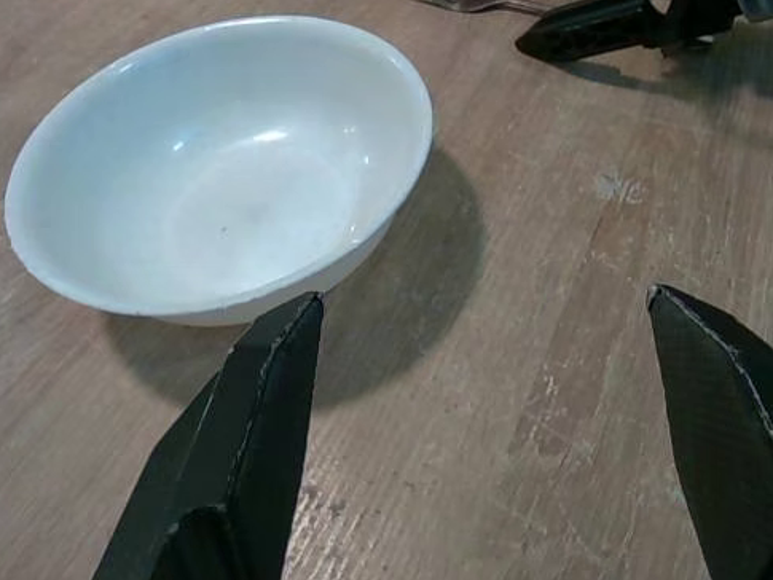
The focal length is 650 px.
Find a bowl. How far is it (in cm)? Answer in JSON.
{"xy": [215, 179], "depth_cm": 27.9}
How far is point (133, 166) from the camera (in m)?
0.271
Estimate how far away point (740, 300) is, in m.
0.225
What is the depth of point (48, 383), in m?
0.225
